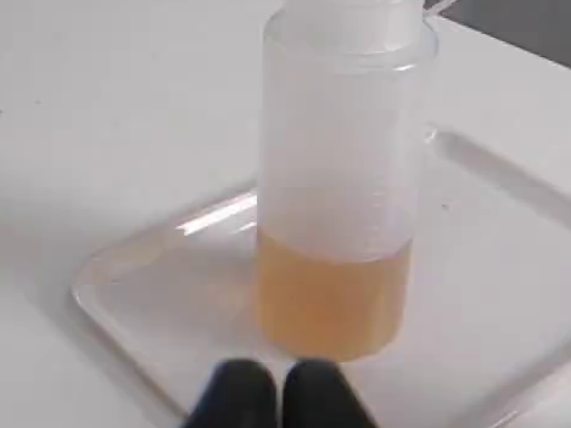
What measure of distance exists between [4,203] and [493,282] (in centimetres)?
25.5

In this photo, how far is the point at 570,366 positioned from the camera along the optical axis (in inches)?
19.39

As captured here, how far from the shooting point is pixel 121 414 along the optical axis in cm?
45.2

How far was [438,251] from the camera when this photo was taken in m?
0.563

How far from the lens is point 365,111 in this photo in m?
0.417

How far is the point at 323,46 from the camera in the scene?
407 mm

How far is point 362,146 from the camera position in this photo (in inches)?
16.73

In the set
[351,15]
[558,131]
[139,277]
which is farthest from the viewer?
[558,131]

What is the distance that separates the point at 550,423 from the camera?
0.470 metres

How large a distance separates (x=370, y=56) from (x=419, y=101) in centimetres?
3.6

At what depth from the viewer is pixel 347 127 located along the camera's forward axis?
42.0 centimetres

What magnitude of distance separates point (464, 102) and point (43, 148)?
0.267m

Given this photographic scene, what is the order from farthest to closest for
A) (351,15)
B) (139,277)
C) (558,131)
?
(558,131), (139,277), (351,15)

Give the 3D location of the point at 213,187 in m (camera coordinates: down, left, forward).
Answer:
(-0.014, 0.040, 0.600)

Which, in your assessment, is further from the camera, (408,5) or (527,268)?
(527,268)

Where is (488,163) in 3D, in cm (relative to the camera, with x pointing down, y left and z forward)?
(-2.9, -11.8, 63.3)

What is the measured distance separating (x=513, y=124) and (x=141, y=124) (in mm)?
230

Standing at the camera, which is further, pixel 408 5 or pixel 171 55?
pixel 171 55

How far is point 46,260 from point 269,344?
0.397 feet

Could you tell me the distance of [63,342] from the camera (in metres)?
0.485

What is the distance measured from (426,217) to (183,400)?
19.1cm

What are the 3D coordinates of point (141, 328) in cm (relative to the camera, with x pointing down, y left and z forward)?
(5.2, 6.6, 49.6)
